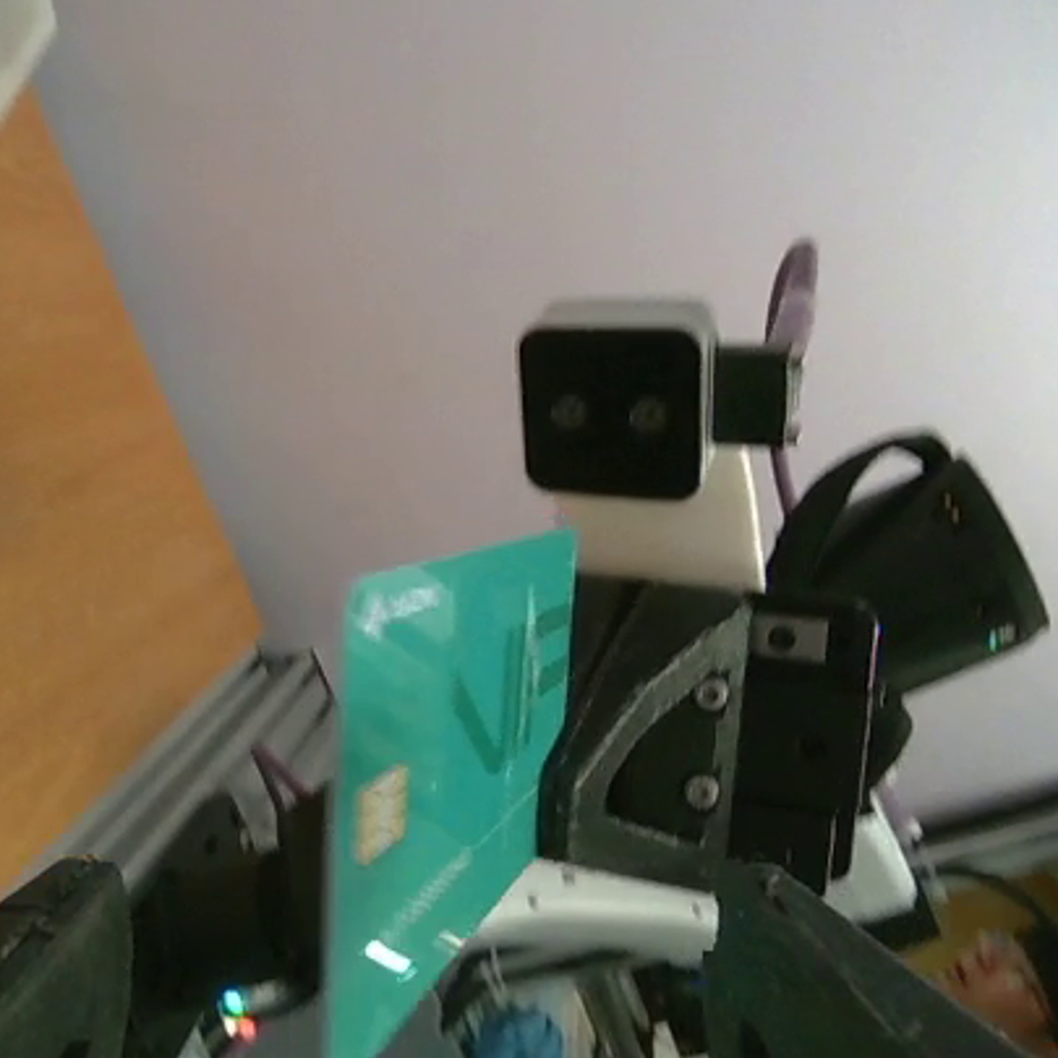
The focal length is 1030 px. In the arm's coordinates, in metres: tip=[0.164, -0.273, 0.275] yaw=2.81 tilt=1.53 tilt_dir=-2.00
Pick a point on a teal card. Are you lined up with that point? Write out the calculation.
Teal card: pixel (455, 641)
Spot straight below the gripper: (331, 941)
Gap right in the picture ≈ -0.004 m
Gap up in the picture ≈ 0.036 m
Picture right, in the arm's axes = (cos(yaw), sin(yaw)) = (cos(2.81), sin(2.81)) = (-0.946, 0.326)
Picture up, in the arm's axes = (-sin(yaw), cos(yaw)) = (-0.326, -0.946)
Move = gap right × picture right + gap up × picture up = -0.004 × (-0.946, 0.326) + 0.036 × (-0.326, -0.946) = (-0.008, -0.035) m
Target = tip + move = (0.164, -0.273) + (-0.008, -0.035) = (0.156, -0.308) m
Length of the move = √((-0.008)² + (-0.035)²) = 0.036 m
Lined up (within 0.02 m)? 0.036 ≥ 0.02, so no
